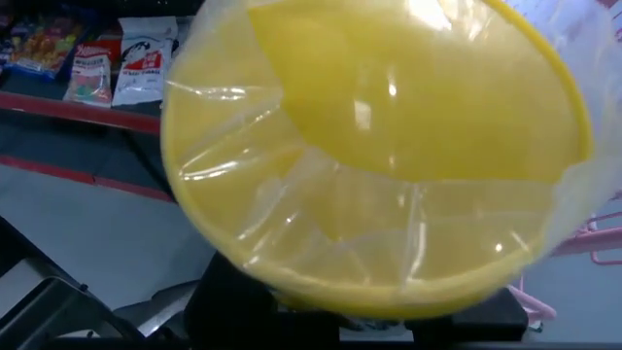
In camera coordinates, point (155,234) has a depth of 47.1 in.
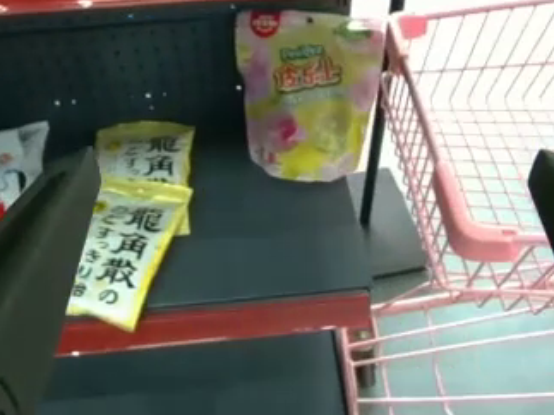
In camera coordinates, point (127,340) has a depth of 24.1 in.
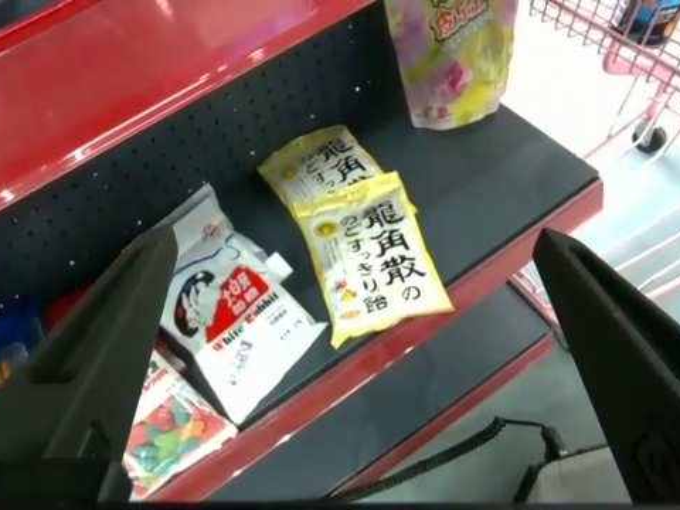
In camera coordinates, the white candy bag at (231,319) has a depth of 19.5 in.
